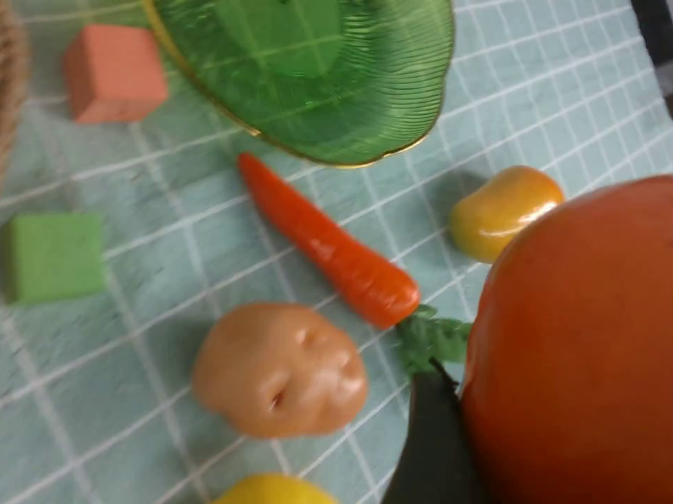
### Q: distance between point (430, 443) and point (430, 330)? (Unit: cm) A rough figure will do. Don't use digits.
Thirty-three centimetres

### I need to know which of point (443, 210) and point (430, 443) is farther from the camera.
Point (443, 210)

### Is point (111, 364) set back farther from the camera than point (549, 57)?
No

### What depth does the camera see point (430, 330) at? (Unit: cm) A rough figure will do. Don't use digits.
Forty-two centimetres

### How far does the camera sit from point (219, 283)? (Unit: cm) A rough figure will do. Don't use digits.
Thirty-seven centimetres

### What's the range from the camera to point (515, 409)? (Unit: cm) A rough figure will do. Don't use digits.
Nine centimetres

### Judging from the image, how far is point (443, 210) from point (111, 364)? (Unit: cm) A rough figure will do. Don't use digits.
Twenty-nine centimetres

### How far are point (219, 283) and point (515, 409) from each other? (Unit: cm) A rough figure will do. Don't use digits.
Twenty-nine centimetres

